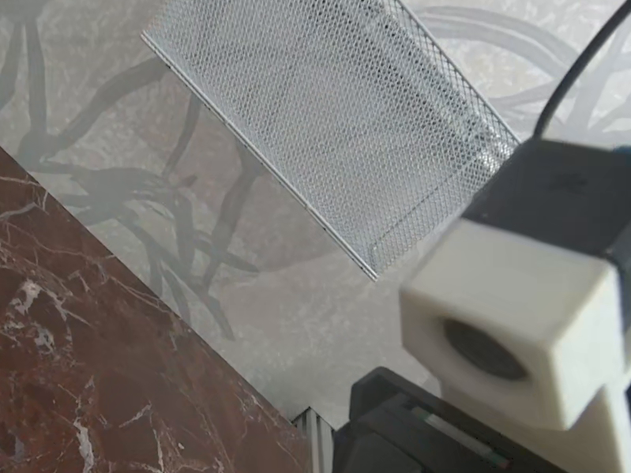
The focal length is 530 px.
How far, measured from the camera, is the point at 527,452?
0.164 m

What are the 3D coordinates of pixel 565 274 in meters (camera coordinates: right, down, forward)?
(0.042, 0.007, 0.107)

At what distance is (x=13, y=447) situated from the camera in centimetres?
31.6

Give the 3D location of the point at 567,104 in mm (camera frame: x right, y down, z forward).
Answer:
(260, -128, 691)

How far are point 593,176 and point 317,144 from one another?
1.526 ft

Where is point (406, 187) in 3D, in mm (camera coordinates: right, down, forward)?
(84, -43, 593)

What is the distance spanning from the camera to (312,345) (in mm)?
751

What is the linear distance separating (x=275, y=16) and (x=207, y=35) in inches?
2.66

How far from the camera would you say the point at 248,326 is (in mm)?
740

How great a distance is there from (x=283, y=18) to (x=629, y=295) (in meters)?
0.494

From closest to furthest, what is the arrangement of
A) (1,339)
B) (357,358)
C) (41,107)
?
(1,339)
(41,107)
(357,358)

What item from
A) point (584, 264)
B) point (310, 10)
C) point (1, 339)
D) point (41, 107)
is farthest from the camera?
point (41, 107)

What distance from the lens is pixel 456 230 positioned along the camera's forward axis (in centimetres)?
12.0

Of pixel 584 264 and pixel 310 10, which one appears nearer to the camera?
pixel 584 264

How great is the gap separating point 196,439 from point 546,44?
1.772 ft

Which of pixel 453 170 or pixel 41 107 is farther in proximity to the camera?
pixel 41 107

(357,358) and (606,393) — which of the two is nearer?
(606,393)

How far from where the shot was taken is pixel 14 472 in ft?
0.995

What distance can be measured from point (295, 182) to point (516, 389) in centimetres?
47.9

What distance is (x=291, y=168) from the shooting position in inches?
22.78

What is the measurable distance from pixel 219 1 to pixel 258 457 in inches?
17.40

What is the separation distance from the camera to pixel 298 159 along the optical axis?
1.894ft

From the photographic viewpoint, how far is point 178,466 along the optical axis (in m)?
0.446
